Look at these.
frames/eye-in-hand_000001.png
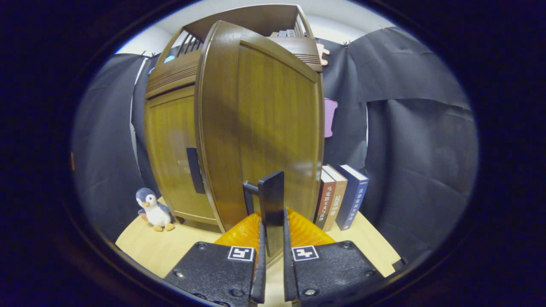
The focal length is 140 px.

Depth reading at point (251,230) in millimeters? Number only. 100
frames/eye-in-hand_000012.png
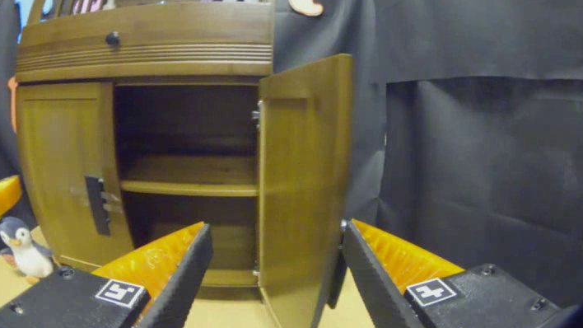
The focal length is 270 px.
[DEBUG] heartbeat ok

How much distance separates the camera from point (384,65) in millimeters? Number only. 998
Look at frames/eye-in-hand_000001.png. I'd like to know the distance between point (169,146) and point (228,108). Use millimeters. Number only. 333
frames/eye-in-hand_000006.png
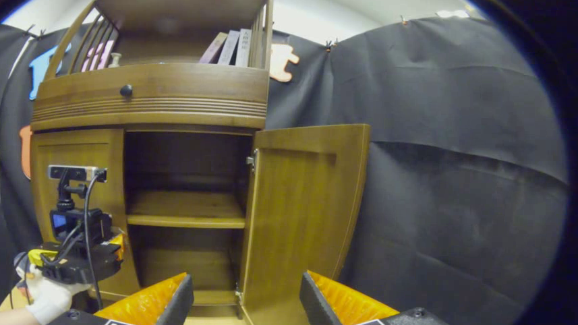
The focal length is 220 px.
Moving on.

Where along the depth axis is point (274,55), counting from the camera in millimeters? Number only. 1006
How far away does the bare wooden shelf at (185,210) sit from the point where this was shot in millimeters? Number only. 484
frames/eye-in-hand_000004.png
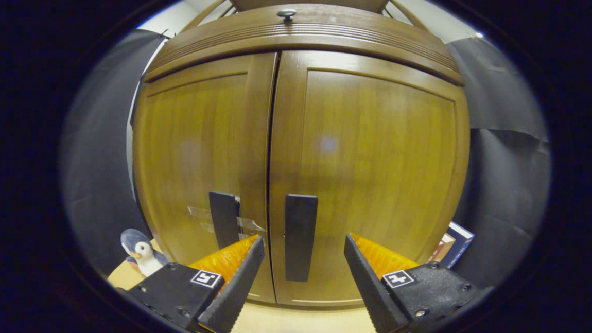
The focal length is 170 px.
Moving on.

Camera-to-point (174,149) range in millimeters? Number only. 185
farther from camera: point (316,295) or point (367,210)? point (316,295)
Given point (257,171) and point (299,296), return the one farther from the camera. point (299,296)
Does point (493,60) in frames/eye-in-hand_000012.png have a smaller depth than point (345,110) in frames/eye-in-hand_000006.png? Yes.
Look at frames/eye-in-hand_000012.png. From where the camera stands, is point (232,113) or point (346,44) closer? point (232,113)
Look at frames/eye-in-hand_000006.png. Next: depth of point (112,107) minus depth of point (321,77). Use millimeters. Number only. -876
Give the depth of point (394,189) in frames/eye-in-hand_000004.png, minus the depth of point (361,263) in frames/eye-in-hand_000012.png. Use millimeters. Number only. 42
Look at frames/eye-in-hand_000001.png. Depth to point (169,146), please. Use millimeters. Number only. 321
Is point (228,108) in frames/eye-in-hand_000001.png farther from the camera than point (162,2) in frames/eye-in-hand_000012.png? No.
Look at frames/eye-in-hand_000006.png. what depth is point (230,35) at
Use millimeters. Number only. 594
